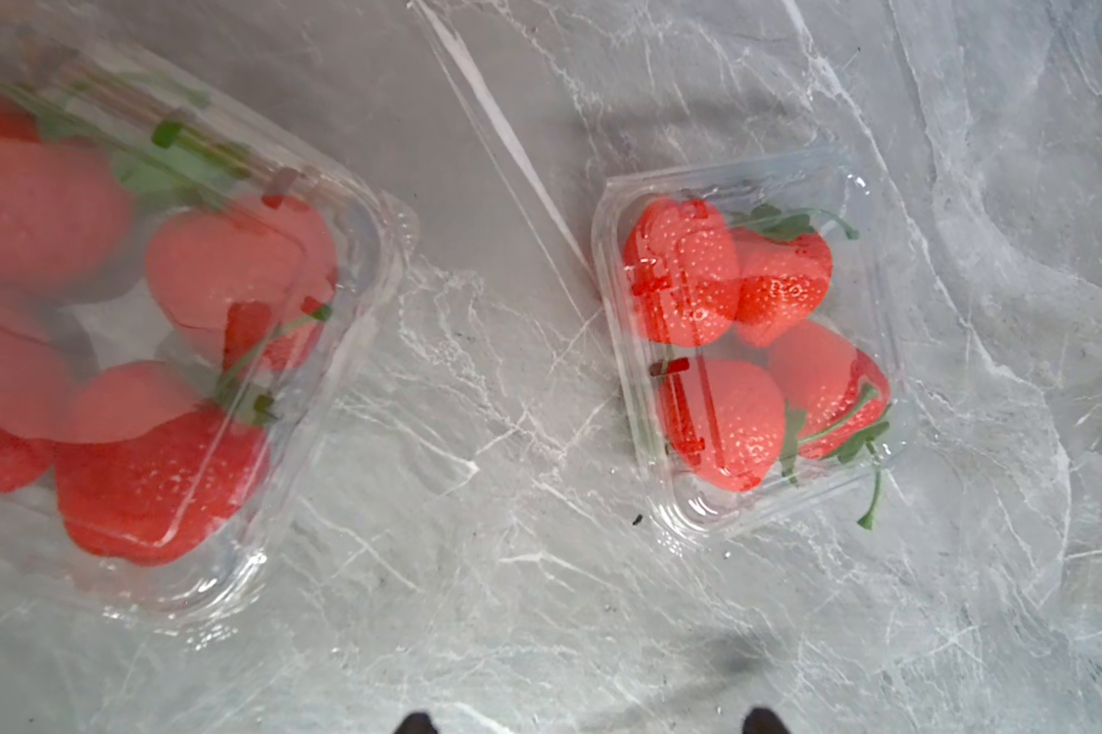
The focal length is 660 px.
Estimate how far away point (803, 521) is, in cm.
25.3
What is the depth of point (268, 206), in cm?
14.3
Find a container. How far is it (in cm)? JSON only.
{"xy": [29, 219], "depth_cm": 12.6}
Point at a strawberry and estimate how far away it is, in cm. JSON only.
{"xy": [676, 255], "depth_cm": 18.8}
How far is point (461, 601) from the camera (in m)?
0.199
